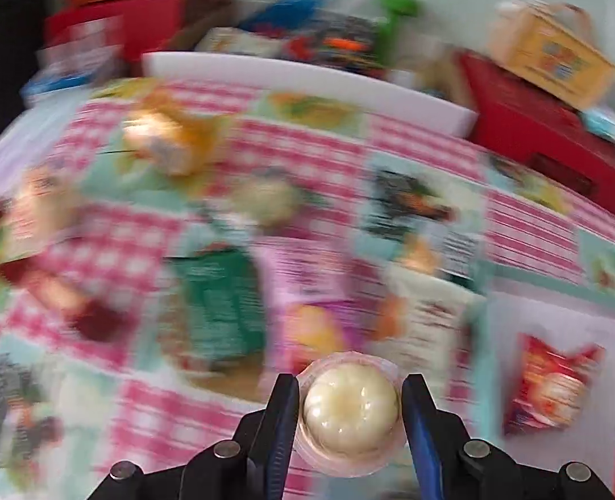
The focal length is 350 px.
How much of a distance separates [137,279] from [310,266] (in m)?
0.122

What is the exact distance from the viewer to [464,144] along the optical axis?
356 mm

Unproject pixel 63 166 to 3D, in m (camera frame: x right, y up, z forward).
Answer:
(-0.237, 0.087, 0.271)

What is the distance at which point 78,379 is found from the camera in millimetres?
178

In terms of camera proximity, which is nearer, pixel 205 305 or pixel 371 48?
pixel 205 305

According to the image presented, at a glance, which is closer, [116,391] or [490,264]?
[116,391]

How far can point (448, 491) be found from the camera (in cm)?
5.9

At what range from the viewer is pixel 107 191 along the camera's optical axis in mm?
265

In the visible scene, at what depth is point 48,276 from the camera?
16.6 cm

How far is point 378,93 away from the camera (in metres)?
0.369

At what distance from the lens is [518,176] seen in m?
0.341

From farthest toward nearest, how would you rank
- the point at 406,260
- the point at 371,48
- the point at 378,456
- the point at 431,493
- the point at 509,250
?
the point at 371,48 → the point at 509,250 → the point at 406,260 → the point at 378,456 → the point at 431,493

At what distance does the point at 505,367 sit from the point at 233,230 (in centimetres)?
22.0

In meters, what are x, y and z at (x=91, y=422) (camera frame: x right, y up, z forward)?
(-0.136, -0.097, 0.164)

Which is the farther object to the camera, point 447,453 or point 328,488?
point 328,488

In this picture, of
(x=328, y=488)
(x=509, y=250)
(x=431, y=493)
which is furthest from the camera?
(x=509, y=250)

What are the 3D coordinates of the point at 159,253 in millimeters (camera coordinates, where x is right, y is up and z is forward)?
(-107, 0, 238)

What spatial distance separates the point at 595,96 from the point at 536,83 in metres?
0.127

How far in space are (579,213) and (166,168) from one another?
443 mm

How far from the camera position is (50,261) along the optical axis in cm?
22.2

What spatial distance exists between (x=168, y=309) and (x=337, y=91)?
297mm

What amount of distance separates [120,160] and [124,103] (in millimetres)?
87

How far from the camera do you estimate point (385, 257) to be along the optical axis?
0.262 m
